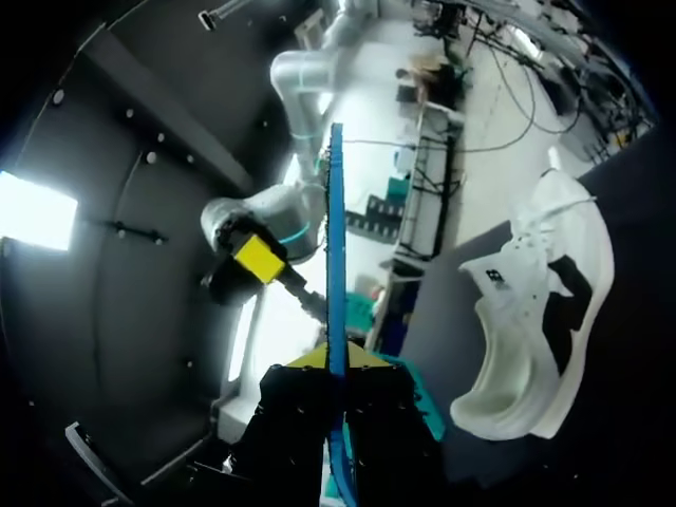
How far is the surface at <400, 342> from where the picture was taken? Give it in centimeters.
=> 256.6 cm
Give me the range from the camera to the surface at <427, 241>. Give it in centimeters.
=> 308.0 cm
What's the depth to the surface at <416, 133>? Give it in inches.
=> 115.7 in
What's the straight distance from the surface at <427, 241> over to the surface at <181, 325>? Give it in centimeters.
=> 374.7 cm
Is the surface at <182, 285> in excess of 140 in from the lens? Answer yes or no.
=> no
